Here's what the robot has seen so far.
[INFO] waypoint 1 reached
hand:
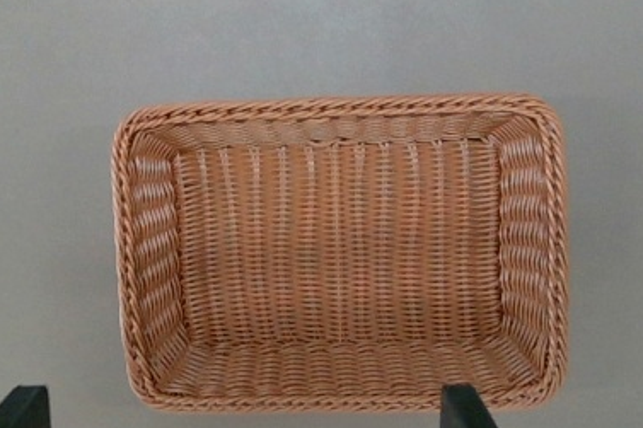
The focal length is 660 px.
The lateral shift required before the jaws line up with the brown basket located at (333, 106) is 4.4 centimeters to the right.
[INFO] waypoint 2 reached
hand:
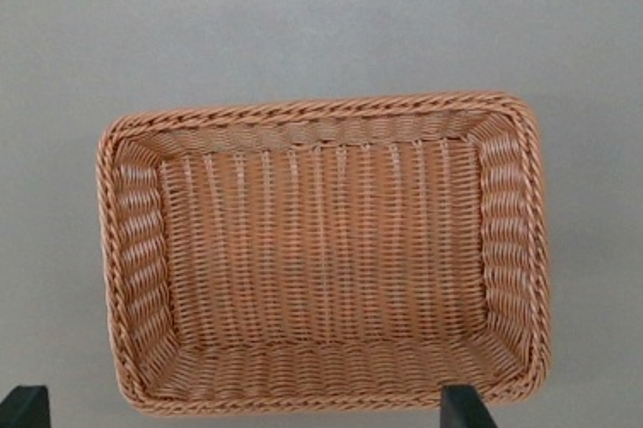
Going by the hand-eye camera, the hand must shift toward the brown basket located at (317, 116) up.
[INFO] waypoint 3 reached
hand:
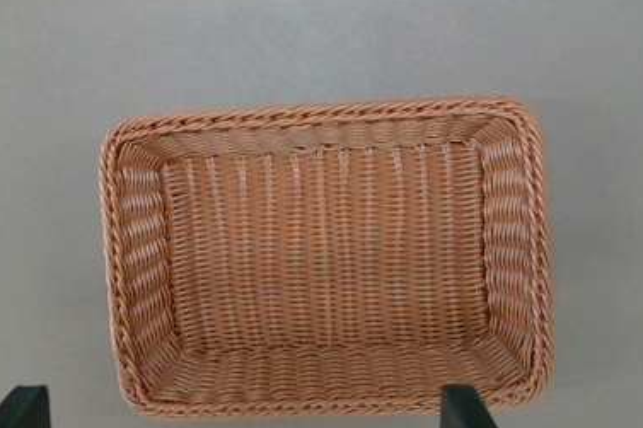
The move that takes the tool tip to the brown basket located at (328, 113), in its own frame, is 4.1 centimeters to the right, 6.0 centimeters up and 35.8 centimeters forward.
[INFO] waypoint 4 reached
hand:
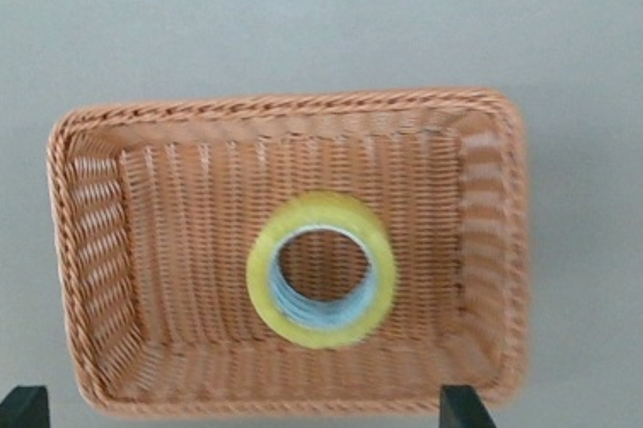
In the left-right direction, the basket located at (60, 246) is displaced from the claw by 16.0 centimeters to the left.
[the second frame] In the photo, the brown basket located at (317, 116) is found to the right of the gripper.
